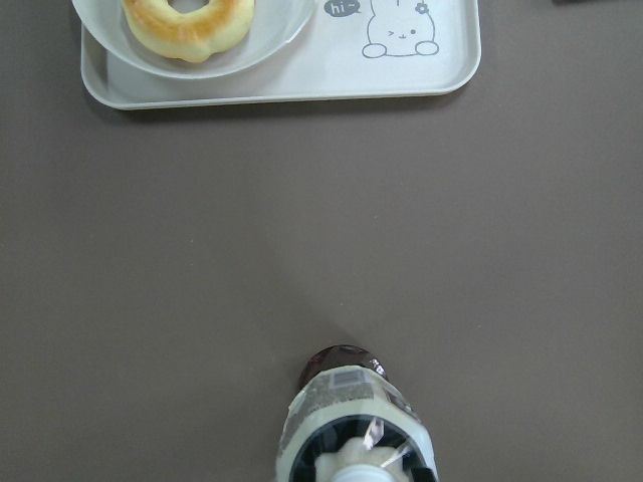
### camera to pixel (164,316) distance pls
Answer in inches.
14 in.

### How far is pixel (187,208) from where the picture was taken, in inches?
14 in.

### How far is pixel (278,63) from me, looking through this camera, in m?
0.37 m.

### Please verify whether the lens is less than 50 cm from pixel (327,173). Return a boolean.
True

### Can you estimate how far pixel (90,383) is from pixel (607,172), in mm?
423 mm.

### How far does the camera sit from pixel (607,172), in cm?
36 cm.

